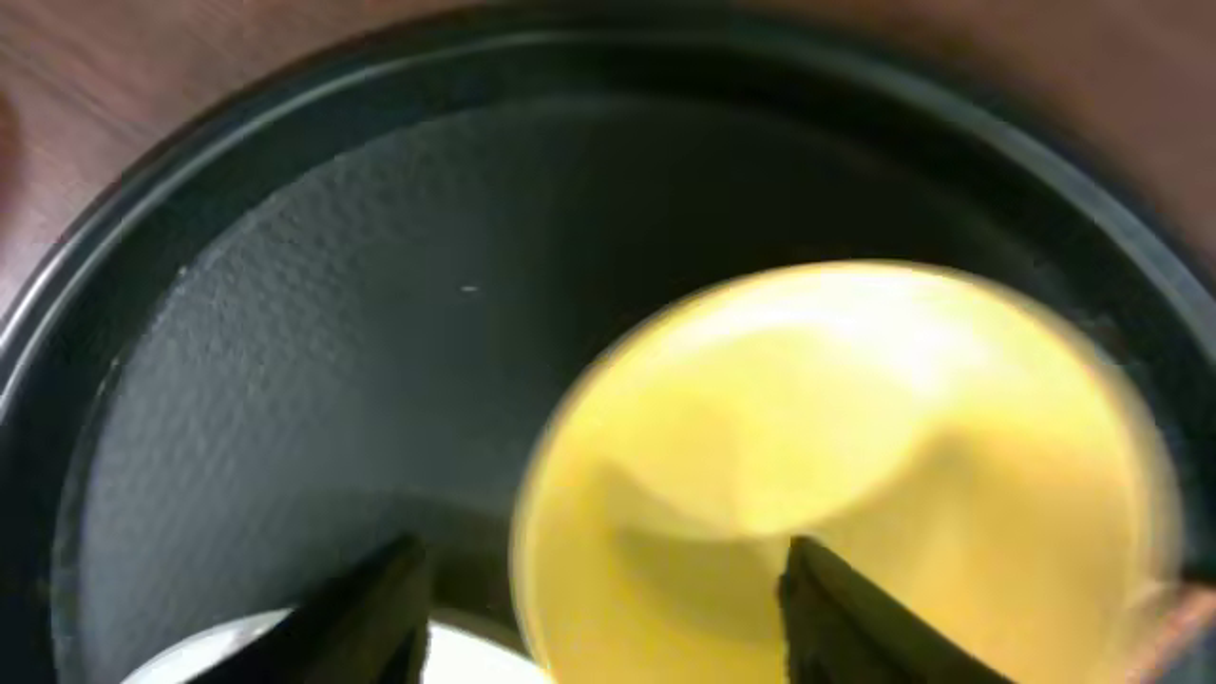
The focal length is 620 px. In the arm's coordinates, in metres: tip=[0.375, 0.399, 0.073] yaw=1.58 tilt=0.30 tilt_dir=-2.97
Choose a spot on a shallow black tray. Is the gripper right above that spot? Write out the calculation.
Shallow black tray: at (314, 320)
Where the gripper would land: (615, 441)
Gap right in the image ≈ -0.081 m
Gap up in the image ≈ 0.030 m
Image right, in the arm's axes = (cos(yaw), sin(yaw)) = (cos(1.58), sin(1.58)) = (-0.009, 1.000)
Image up, in the arm's axes = (-sin(yaw), cos(yaw)) = (-1.000, -0.009)
Move = gap right * image right + gap up * image up = -0.081 * (-0.009, 1.000) + 0.030 * (-1.000, -0.009) = (-0.029, -0.081) m
Target = tip + move = (0.375, 0.399) + (-0.029, -0.081) = (0.346, 0.318) m
Length of the move = sqrt((-0.029)^2 + (-0.081)^2) = 0.086 m
Lined up (within 0.02 m)? 0.086 >= 0.02, so no
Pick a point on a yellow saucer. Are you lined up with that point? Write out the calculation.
Yellow saucer: at (863, 405)
Where the gripper would land: (615, 441)
Gap right in the image ≈ 0.063 m
Gap up in the image ≈ 0.009 m
Image right, in the arm's axes = (cos(yaw), sin(yaw)) = (cos(1.58), sin(1.58)) = (-0.009, 1.000)
Image up, in the arm's axes = (-sin(yaw), cos(yaw)) = (-1.000, -0.009)
Move = gap right * image right + gap up * image up = 0.063 * (-0.009, 1.000) + 0.009 * (-1.000, -0.009) = (-0.010, 0.063) m
Target = tip + move = (0.375, 0.399) + (-0.010, 0.063) = (0.365, 0.462) m
Length of the move = sqrt((-0.010)^2 + 0.063^2) = 0.064 m
Lined up (within 0.02 m)? 0.064 >= 0.02, so no
